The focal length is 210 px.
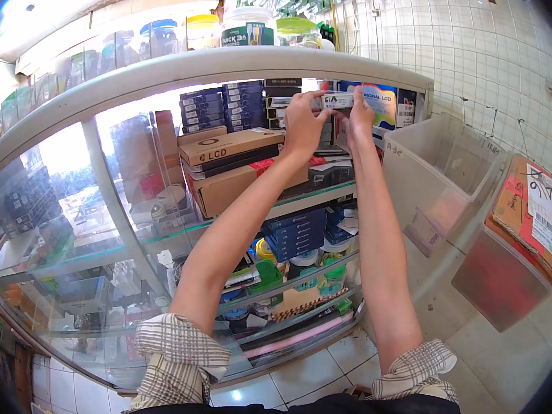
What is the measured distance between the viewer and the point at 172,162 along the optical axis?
366mm

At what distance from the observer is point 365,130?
30.2cm

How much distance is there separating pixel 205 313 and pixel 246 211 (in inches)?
5.18

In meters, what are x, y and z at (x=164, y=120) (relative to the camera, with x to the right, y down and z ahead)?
(-0.202, -0.155, 0.323)

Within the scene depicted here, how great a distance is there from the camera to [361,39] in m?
0.482

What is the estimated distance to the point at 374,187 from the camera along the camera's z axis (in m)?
0.286

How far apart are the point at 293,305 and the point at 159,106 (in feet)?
2.590

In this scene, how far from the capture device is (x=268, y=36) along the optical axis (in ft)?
1.225

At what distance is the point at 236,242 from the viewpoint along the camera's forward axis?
24.8 centimetres

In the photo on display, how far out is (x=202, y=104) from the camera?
368mm

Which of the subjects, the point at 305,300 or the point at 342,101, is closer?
the point at 342,101

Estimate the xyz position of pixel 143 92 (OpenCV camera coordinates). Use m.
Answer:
(-0.134, -0.114, 0.159)

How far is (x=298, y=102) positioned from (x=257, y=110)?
0.170 m

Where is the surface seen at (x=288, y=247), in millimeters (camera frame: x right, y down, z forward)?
(31, 99, 514)

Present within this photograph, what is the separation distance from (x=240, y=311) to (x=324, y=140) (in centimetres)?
56.9

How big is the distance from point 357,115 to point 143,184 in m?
0.411

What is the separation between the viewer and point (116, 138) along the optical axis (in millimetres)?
296

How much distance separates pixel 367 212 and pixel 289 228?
9.00 inches

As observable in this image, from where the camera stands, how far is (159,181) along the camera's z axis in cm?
36.6
